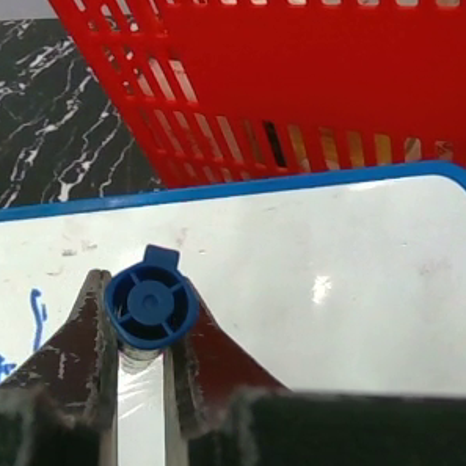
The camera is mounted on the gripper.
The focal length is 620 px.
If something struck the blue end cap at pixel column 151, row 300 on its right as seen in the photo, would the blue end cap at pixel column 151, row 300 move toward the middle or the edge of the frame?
the edge
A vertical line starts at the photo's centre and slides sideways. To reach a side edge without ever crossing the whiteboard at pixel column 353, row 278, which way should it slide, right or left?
left
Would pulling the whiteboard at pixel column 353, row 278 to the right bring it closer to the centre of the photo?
no
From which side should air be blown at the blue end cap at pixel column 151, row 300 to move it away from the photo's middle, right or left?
right
